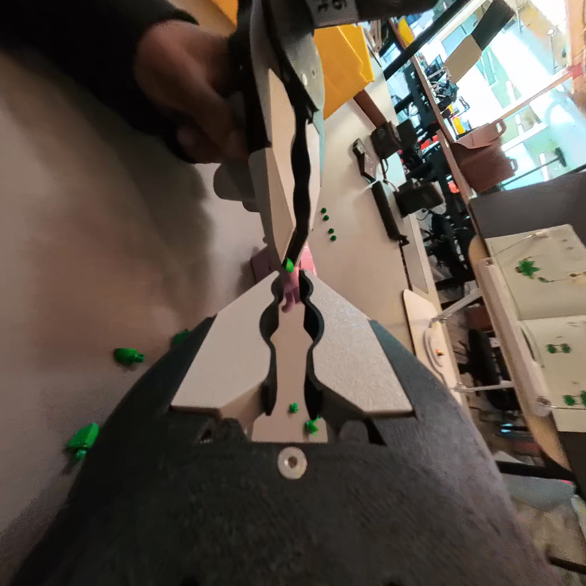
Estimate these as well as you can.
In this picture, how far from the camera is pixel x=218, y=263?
It's 0.213m away.
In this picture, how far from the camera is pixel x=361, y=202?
It's 0.475m away.
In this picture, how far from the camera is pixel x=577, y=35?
It's 4.260m away.
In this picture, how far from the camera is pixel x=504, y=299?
It's 0.338m away.
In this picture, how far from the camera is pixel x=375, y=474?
It's 0.048m away.
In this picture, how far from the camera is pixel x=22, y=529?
It's 0.103m away.
